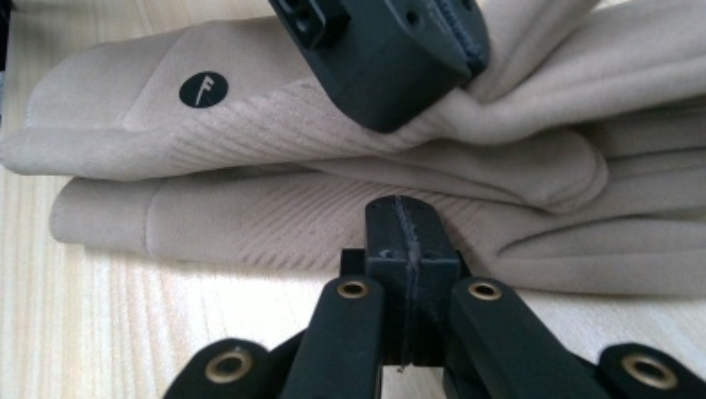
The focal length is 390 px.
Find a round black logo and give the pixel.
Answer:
(203, 89)

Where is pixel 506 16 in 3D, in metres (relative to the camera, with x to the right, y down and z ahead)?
(0.028, -0.033, 0.068)

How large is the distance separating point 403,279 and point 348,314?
16 mm

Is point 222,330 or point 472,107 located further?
point 222,330

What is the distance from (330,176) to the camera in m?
0.105

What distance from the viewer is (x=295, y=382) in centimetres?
4.7

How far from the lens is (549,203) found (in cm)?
9.1

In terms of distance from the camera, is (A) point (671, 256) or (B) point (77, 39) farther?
(B) point (77, 39)

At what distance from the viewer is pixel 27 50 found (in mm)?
235

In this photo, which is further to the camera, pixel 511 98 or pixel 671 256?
pixel 671 256

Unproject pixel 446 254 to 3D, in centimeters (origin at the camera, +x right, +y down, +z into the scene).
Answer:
(1.7, 1.0, 7.2)

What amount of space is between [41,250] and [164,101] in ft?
0.313

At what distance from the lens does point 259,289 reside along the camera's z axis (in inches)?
4.36

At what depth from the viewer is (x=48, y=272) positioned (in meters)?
0.147

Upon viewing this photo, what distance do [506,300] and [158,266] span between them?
12.2cm

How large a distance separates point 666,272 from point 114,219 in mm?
153

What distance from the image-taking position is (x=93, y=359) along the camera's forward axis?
12.7 cm

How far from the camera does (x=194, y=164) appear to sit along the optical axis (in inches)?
3.78
